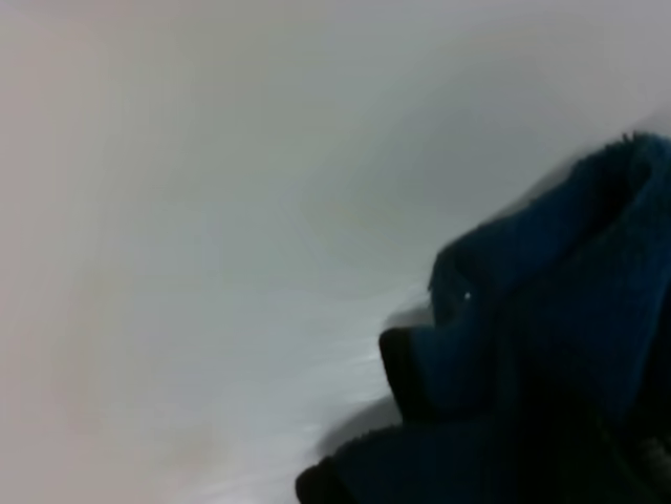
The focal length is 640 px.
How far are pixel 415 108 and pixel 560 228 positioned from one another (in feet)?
0.120

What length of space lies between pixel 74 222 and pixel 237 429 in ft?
0.184

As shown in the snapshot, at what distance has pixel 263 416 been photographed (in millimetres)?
133

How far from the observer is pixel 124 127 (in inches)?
5.30

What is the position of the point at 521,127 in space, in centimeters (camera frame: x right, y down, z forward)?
(3.7, -2.5, 12.5)

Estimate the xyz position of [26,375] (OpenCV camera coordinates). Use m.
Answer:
(-0.066, 0.026, 0.141)

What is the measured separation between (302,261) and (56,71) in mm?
66

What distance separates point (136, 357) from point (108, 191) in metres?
0.036

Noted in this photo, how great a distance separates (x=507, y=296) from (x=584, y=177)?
0.028 meters

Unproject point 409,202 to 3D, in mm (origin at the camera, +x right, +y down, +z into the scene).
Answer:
(16, -11, 128)

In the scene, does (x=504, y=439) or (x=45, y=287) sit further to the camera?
(x=45, y=287)

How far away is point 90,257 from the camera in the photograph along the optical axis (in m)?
0.137

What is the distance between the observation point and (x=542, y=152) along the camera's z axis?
0.408 feet

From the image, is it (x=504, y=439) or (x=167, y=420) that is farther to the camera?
(x=167, y=420)

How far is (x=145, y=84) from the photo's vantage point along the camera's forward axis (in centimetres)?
13.4

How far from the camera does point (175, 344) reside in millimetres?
135

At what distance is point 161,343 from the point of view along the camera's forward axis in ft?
0.445

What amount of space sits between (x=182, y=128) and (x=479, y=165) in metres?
0.061

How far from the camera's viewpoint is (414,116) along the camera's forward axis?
0.127 meters

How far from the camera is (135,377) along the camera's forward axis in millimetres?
137
